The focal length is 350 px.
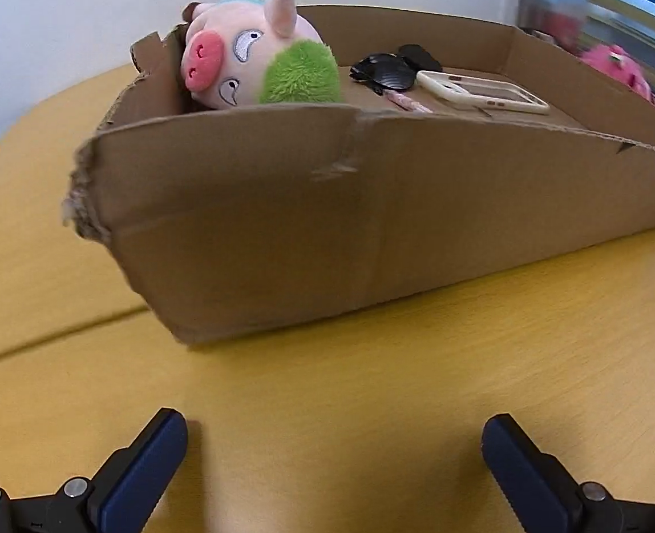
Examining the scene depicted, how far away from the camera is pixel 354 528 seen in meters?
0.089

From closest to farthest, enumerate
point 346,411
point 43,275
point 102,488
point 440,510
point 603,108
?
1. point 102,488
2. point 440,510
3. point 346,411
4. point 43,275
5. point 603,108

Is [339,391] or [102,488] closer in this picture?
[102,488]

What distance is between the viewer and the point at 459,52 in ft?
1.210

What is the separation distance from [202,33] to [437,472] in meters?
0.262

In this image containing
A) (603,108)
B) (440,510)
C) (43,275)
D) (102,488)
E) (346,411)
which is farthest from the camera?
(603,108)

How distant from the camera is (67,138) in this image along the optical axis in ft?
1.102

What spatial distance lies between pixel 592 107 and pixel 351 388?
1.340 ft

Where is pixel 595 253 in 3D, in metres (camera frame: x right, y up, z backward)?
(0.168, 0.014, -0.174)

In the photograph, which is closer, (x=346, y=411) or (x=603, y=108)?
(x=346, y=411)

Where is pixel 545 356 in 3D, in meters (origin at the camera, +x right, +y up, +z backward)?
(0.097, -0.037, -0.130)

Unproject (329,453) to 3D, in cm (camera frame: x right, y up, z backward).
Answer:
(0.1, -6.3, -10.8)

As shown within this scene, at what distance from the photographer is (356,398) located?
0.122 meters

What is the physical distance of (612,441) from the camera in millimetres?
102

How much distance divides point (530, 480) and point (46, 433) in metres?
0.186

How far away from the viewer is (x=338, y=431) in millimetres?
113

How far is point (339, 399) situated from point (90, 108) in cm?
56.4

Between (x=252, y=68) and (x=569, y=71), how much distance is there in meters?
0.371

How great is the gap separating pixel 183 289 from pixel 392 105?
0.259 metres

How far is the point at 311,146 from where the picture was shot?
2.86 inches

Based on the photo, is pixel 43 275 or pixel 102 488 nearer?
pixel 102 488

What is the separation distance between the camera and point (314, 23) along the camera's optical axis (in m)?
0.317

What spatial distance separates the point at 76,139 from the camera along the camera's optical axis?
0.327m
